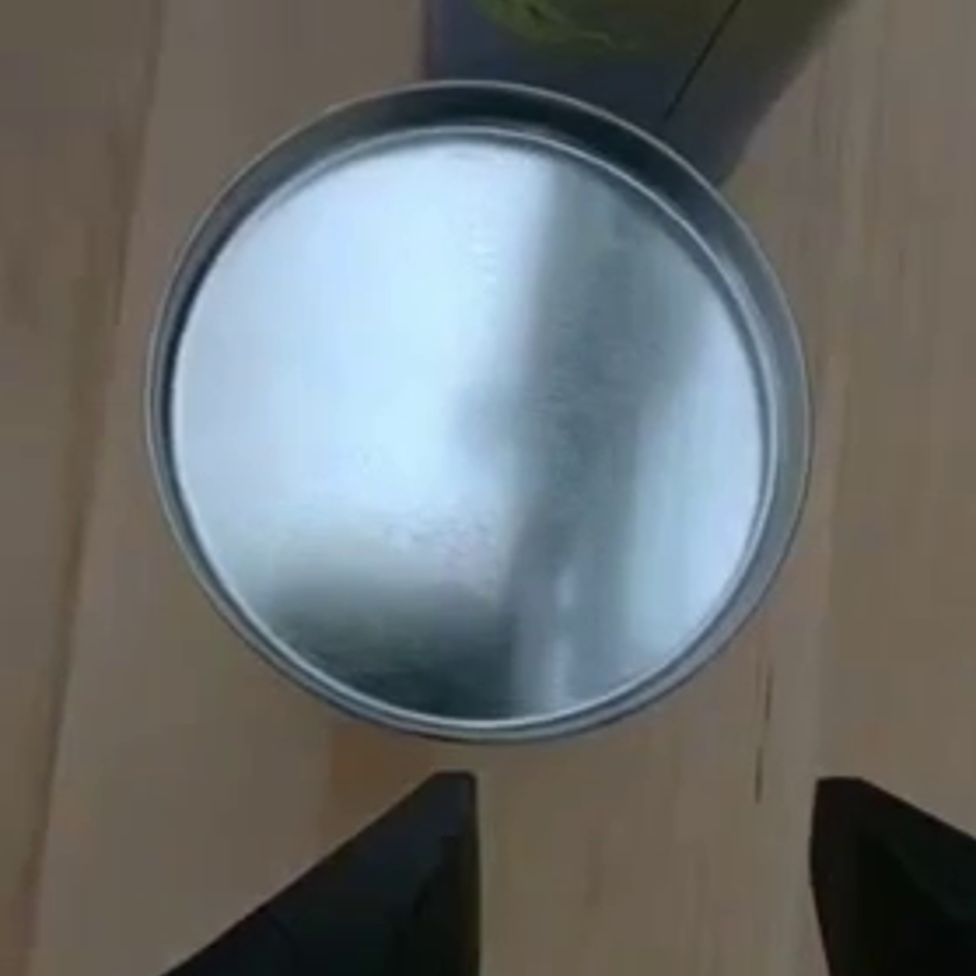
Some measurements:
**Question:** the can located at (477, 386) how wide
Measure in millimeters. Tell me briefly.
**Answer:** The real-world width of the can located at (477, 386) is close to 70 millimeters.

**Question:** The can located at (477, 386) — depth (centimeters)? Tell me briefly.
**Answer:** The camera sees the can located at (477, 386) at a depth of 12.1 centimeters.

